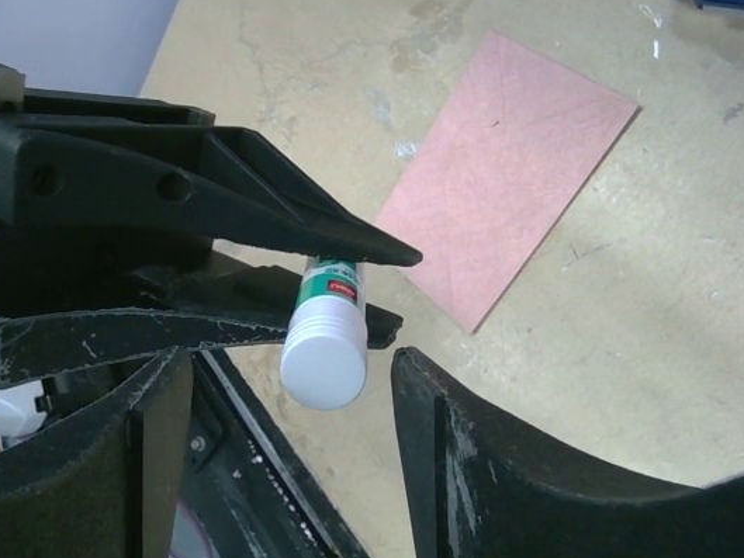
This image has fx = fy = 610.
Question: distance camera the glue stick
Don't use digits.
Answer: Five inches.

